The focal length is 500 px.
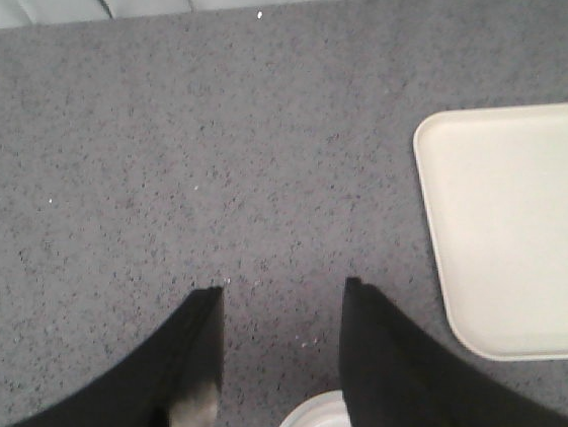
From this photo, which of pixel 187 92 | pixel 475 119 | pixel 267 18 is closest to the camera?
pixel 475 119

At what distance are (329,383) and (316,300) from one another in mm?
62

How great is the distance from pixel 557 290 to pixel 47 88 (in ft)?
1.653

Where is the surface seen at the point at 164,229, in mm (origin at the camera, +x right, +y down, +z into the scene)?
(-104, 14, 431)

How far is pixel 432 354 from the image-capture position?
3.34 inches

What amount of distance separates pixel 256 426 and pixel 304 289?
105 millimetres

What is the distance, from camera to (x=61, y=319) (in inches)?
15.79

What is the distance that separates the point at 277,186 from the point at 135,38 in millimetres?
244

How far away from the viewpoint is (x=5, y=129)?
489 mm

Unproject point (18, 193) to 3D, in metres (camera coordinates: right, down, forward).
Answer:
(-0.243, -0.019, 0.456)

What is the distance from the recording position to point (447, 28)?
0.512 metres

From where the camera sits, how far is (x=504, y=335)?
372 millimetres

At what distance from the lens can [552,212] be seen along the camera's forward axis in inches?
16.24

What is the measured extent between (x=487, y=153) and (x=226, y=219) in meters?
0.237

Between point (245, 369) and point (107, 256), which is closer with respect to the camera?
point (245, 369)

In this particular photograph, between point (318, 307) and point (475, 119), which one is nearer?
point (318, 307)

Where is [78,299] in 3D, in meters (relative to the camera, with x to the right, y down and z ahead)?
(-0.168, 0.070, 0.408)

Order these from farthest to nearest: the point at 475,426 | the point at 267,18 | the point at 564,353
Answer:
the point at 267,18 → the point at 564,353 → the point at 475,426

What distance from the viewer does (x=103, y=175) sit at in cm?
45.9

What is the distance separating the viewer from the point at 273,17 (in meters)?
0.536

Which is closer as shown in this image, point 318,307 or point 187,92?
point 318,307

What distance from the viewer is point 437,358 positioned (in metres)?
0.084

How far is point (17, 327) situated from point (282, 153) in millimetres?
263
